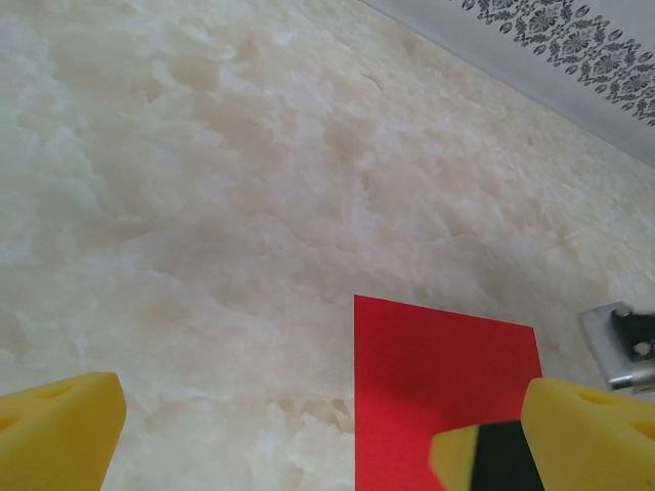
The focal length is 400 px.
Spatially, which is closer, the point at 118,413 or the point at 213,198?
the point at 118,413

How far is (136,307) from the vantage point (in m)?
0.229

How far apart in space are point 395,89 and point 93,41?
0.272 m

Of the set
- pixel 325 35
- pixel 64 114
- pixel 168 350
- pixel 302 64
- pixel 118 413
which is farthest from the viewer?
pixel 325 35

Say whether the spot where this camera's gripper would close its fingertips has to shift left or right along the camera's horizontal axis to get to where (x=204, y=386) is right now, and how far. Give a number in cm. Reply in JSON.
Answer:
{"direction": "left", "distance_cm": 6.7}

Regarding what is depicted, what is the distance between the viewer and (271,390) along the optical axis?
24.5 cm

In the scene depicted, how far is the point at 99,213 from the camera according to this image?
9.42 inches

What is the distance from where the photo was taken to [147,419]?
0.691ft

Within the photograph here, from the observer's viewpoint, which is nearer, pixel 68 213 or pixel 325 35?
pixel 68 213

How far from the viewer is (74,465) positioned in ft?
0.254

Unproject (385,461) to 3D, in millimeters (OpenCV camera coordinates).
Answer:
(42, 138, 258)

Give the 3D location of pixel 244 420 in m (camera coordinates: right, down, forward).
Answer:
(-0.044, 0.099, 0.231)

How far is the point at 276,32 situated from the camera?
367 millimetres

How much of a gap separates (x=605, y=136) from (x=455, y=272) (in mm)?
435

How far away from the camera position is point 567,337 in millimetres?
385

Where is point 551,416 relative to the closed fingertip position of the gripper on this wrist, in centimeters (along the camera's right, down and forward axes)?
(4.7, 0.1, -1.0)

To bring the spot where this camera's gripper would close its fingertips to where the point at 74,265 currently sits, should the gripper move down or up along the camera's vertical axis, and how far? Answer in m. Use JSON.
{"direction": "up", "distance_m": 0.025}

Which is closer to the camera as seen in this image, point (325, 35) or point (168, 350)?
point (168, 350)

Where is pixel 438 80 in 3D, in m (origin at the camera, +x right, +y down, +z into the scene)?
(0.134, -0.192, 0.454)

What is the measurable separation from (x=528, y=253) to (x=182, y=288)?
338mm

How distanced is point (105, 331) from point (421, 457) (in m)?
0.215

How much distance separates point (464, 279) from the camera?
1.157ft

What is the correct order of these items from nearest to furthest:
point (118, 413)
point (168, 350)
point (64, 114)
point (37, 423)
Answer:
point (37, 423), point (118, 413), point (168, 350), point (64, 114)

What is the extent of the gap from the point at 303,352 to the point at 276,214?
3.93 inches

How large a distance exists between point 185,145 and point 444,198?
0.773 ft

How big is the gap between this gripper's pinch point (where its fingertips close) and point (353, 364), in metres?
0.188

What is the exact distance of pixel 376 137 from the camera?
0.371 meters
